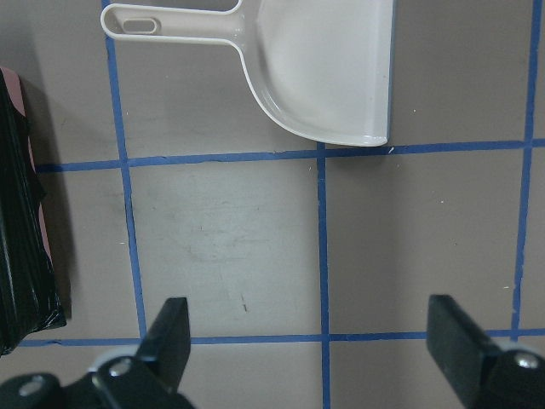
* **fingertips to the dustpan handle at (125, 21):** 33.6 cm
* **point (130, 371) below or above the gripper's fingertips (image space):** below
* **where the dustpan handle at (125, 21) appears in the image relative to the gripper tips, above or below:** above
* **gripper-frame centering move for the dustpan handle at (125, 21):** 16.1 cm left; 16.1 cm up
